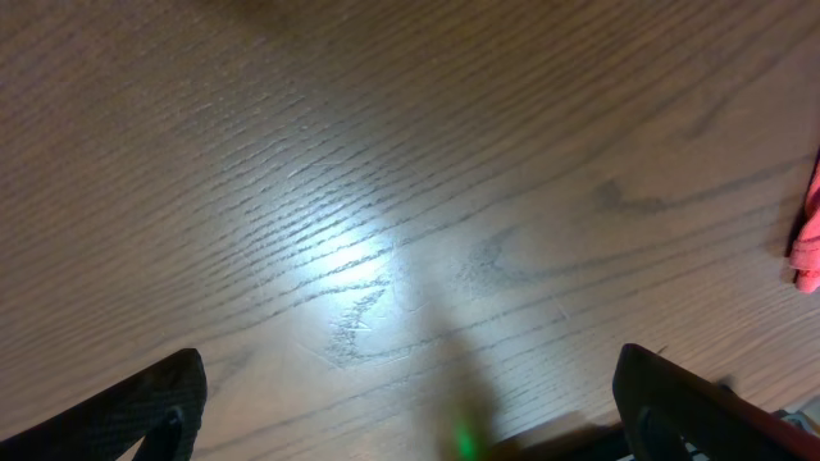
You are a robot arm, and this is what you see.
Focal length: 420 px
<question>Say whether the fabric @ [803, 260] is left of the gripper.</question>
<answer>No.</answer>
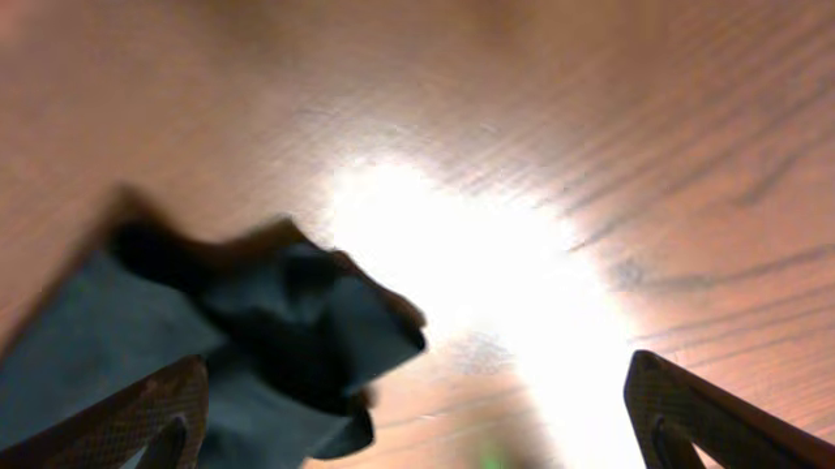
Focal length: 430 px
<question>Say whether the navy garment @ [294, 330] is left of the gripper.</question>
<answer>Yes.</answer>
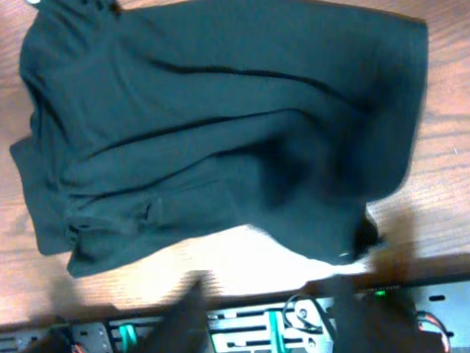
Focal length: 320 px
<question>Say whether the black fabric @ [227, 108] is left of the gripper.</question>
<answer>Yes.</answer>
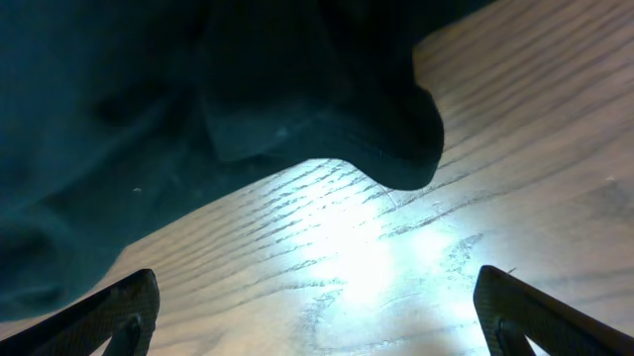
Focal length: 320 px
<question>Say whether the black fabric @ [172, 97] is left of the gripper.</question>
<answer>Yes.</answer>
